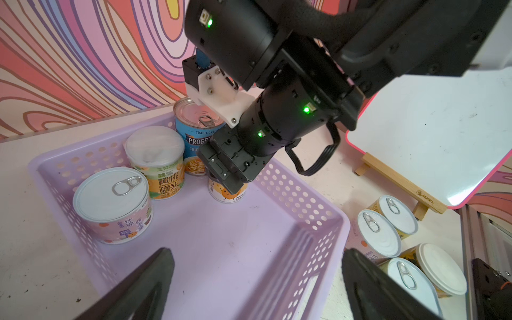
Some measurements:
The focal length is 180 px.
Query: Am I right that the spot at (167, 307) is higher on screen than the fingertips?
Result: no
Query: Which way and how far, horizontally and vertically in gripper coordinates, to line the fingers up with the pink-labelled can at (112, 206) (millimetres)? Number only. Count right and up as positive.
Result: [-171, -56]
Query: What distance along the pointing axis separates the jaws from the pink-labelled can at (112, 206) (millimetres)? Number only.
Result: 103
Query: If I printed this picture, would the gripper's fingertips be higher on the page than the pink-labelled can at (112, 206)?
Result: no
